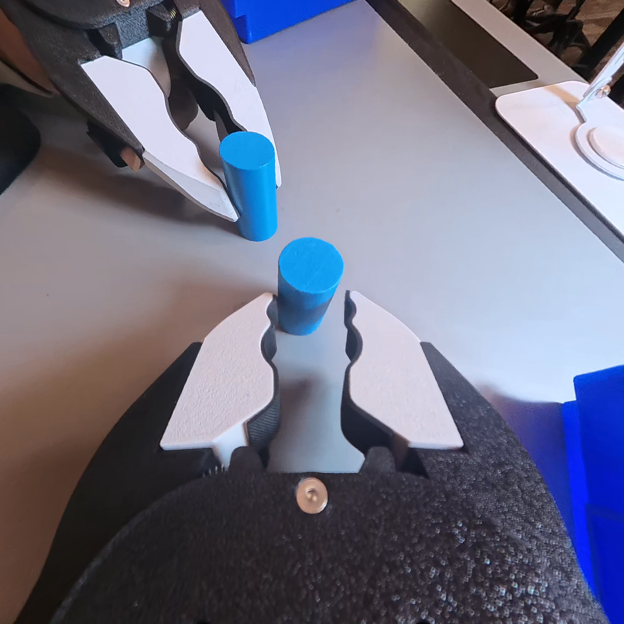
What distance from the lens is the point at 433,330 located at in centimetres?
17.9

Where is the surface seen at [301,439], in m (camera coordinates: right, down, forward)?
(-0.006, 0.071, 0.145)

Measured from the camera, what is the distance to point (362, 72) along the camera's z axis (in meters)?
0.287

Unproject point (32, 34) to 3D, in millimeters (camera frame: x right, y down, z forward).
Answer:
(-122, -121, 114)

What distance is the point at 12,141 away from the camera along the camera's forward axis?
185 mm

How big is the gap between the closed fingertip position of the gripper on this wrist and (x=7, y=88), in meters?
0.320

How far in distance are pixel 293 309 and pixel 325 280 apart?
0.025m

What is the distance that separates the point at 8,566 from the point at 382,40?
1.740ft

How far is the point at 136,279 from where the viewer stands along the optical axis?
0.557ft

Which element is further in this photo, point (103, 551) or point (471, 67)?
point (471, 67)

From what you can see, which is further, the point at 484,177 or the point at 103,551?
the point at 484,177

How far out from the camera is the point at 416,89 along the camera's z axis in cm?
28.5

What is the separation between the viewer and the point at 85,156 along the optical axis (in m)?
0.203

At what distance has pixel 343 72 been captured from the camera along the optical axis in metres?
0.283

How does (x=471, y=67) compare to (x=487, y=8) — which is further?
(x=487, y=8)

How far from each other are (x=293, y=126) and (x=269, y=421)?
26.4cm

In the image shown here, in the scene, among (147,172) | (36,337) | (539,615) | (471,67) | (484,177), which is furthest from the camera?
(471,67)

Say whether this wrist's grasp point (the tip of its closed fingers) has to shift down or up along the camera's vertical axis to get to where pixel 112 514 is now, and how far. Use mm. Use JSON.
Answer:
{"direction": "down", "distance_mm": 47}

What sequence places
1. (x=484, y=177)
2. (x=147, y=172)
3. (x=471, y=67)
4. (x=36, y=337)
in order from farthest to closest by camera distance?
(x=471, y=67)
(x=484, y=177)
(x=147, y=172)
(x=36, y=337)

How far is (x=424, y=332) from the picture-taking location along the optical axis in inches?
6.98

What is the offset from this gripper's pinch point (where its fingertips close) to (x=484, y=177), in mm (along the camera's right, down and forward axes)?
(160, -117, 99)

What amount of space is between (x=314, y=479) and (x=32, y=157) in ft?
0.966

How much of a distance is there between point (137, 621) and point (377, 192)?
0.248 meters

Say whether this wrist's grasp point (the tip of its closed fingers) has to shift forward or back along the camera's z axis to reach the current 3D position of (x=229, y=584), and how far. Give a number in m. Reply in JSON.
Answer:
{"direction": "back", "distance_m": 0.105}

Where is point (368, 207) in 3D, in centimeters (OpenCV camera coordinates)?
(4.6, -8.5, 21.4)

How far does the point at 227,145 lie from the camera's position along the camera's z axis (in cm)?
14.0

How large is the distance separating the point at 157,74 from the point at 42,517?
0.788ft
